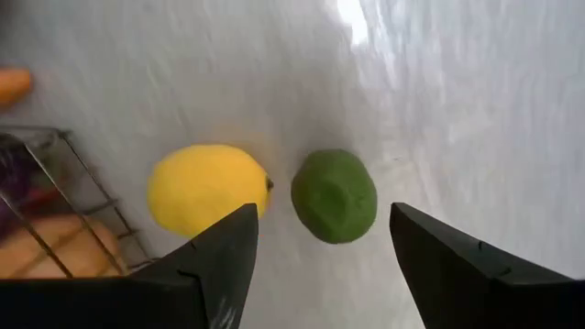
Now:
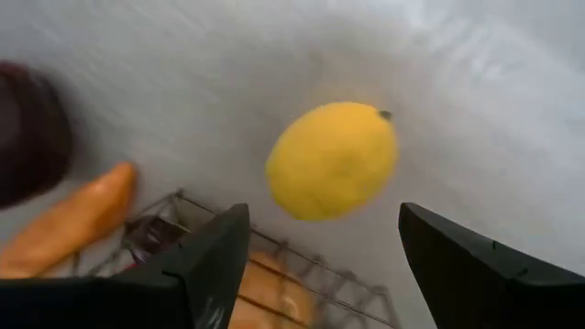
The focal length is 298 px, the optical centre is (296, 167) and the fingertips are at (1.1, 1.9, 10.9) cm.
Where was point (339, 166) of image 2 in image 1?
[213, 201]
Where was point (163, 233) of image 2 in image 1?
[19, 163]
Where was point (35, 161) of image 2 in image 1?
out of view
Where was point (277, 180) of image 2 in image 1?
[158, 190]
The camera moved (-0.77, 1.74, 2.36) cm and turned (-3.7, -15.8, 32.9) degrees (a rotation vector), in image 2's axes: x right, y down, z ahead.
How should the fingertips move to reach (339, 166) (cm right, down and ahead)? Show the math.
In image 1: (213, 201)
Lens distortion: small
Without the rotation = (213, 201) rotated by (3.7, 15.8, -32.9) degrees = (318, 197)
Parallax in y = 197 - 166 = 31 px
Pixels from centre = 197 - 167 = 30 px
Depth = (focal length * move down - pixels from centre * move ahead) / parallax = (298 * 1.74 - 30 * 2.36) / 31 = (518.52 - 70.8) / 31 = 447.72 / 31 = 14.4 cm
Right of the camera = (x - centre x) * depth / focal length = (339 - 296) * 14.4 / 298 = 2.1 cm
Down from the camera = (y - centre y) * depth / focal length = (166 - 167) * 14.4 / 298 = 0.0 cm
From the fingertips = (right, down, depth) - fingertips = (2.1, 0.0, 14.4) - (1.1, 1.9, 10.9) = (1.0, -1.9, 3.5) cm
Is that point where the fingertips would close? no
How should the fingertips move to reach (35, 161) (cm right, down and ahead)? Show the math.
In image 1: out of view, so can't triangulate
Estimated depth ≈ 15.0 cm
Right of the camera ≈ -13.4 cm
Down from the camera ≈ -0.3 cm
From the fingertips = (right, down, depth) - fingertips = (-13.4, -0.3, 15.0) - (1.1, 1.9, 10.9) = (-14.5, -2.2, 4.1) cm
Is that point where the fingertips would close? no
